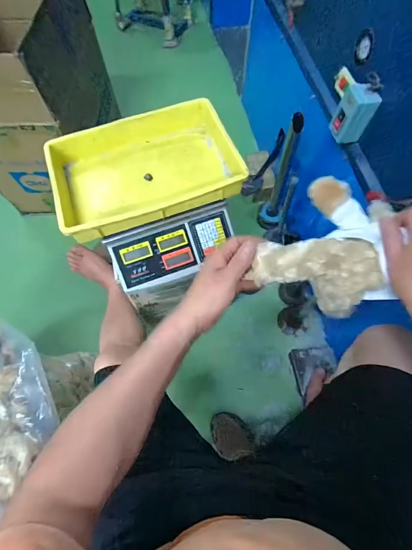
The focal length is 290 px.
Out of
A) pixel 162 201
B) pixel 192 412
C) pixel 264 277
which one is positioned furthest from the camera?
pixel 192 412

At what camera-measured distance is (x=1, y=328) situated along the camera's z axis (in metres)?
0.699

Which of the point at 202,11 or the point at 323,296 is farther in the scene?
the point at 202,11

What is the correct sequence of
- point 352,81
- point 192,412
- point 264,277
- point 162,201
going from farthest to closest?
point 192,412, point 352,81, point 162,201, point 264,277

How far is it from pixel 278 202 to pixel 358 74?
0.443m

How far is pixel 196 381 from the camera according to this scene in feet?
2.997

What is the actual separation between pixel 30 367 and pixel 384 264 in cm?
69.1

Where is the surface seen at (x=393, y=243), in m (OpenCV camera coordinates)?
(0.241, -0.040, 0.374)

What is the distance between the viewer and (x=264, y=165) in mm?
1120

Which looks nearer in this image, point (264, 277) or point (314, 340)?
point (264, 277)

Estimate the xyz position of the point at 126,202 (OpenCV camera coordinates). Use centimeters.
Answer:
(-16.4, -14.9, 59.6)

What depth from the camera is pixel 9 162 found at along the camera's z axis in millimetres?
999

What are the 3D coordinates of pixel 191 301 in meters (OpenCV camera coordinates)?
(-0.018, 0.033, 0.357)

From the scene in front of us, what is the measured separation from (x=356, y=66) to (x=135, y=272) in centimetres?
65.2

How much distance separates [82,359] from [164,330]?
68.3 centimetres

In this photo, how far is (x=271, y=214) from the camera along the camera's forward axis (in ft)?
3.585

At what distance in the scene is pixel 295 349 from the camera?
0.947m

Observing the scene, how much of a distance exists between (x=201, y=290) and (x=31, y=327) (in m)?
1.176

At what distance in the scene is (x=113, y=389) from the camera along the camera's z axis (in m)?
0.327

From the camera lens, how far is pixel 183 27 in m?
1.664

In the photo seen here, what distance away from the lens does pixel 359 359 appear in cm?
49.7

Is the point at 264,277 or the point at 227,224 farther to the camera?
the point at 227,224

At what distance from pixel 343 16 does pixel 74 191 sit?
2.275ft
